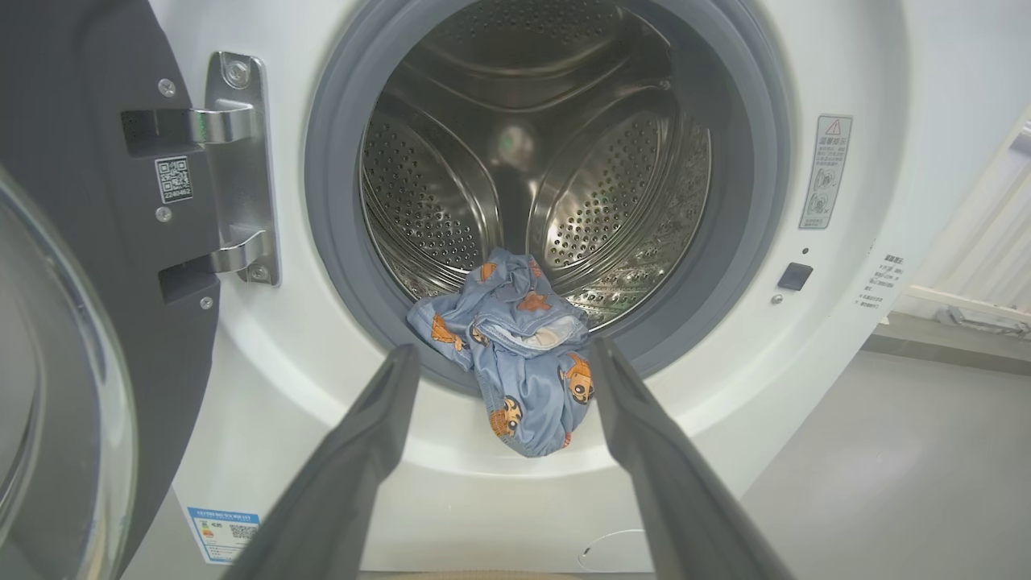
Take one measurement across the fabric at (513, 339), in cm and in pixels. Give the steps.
True span: about 17.7 cm
Edge pixels: (466, 279), (579, 423)
Span in pixels = sqrt((579 - 466)^2 + (423 - 279)^2) = 183 px
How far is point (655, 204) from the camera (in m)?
0.641
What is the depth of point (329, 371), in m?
0.325
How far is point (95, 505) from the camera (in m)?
0.120
